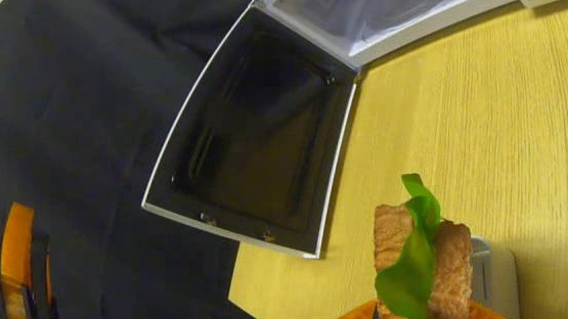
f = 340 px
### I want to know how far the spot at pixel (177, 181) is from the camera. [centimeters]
36.8

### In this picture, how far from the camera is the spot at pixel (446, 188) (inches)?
11.7

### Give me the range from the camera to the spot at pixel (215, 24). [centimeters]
91.5

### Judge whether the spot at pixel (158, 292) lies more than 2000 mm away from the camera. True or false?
false

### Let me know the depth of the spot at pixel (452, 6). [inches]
13.7

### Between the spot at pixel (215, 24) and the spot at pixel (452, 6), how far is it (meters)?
0.748

